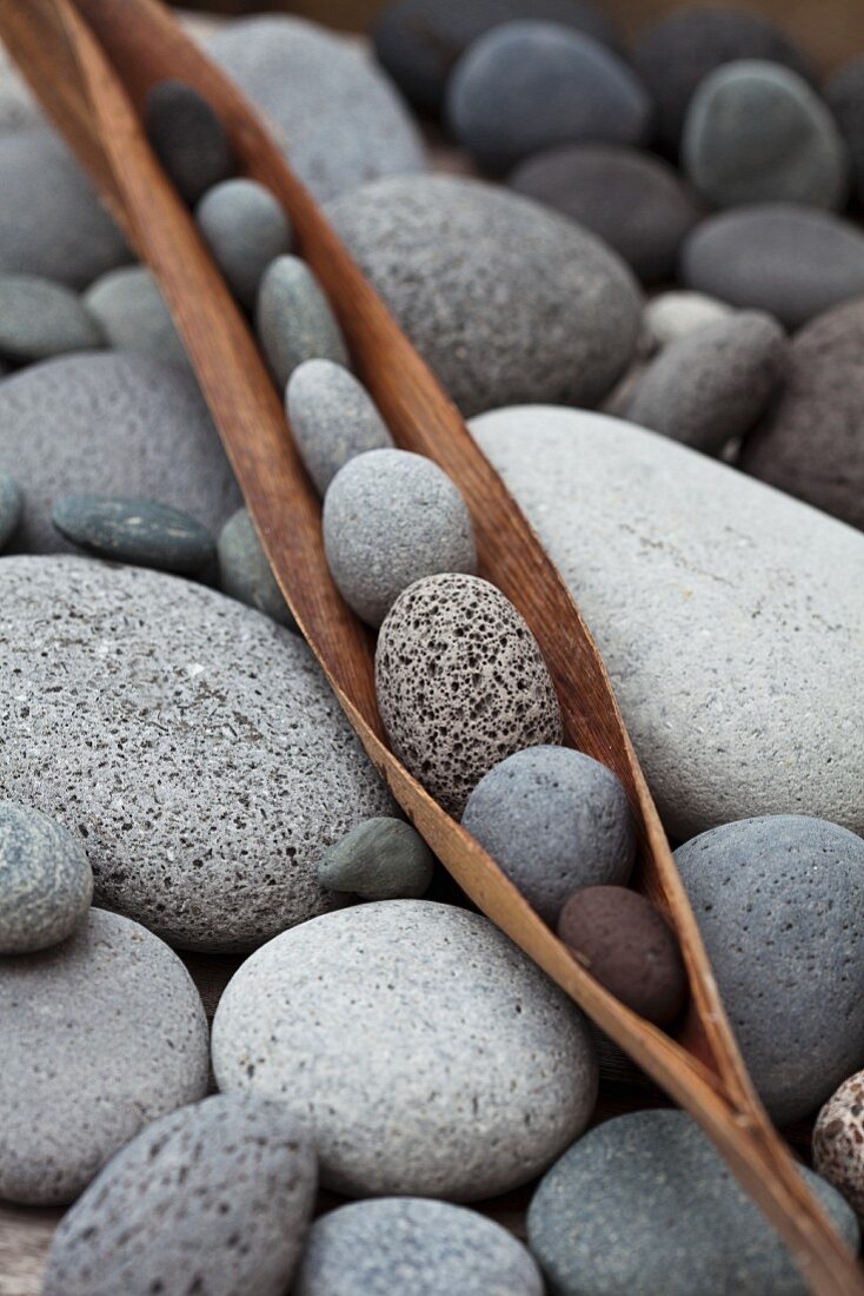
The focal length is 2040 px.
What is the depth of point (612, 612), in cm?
45.7
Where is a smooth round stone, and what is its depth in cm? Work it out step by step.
Pixel: (410, 1050)
Opposite edges: (228, 987), (591, 1110)
Apparent size = √((591 - 228)² + (1110 - 987)²) = 383 px
True size ≈ 7.0 cm
Depth = focal length · true size / apparent size = 2040 · 7.0 / 383 = 37.3 cm
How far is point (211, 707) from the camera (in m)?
0.438
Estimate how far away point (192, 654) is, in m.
0.450
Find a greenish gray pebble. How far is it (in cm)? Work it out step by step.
Pixel: (378, 863)
Opposite edges: (319, 865), (434, 858)
Apparent size = √((434 - 319)² + (865 - 858)²) = 115 px
True size ≈ 2.3 cm
Depth = focal length · true size / apparent size = 2040 · 2.3 / 115 = 40.8 cm
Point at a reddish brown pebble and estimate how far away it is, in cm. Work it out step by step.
Pixel: (626, 949)
Opposite edges: (577, 892), (679, 1011)
Apparent size = √((679 - 577)² + (1011 - 892)²) = 157 px
True size ≈ 2.8 cm
Depth = focal length · true size / apparent size = 2040 · 2.8 / 157 = 36.4 cm
